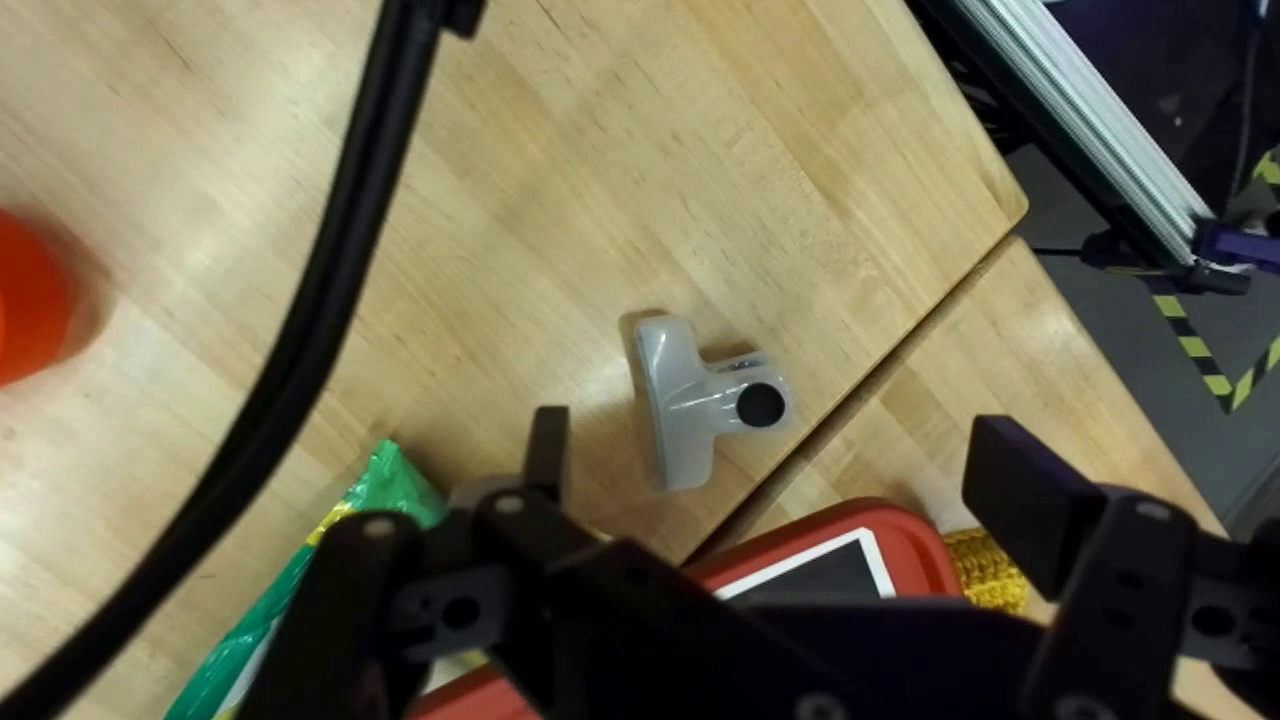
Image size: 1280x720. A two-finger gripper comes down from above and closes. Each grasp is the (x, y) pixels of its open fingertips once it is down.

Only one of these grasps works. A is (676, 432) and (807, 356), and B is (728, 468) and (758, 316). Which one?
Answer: B

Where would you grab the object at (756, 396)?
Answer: [[691, 287], [731, 445]]

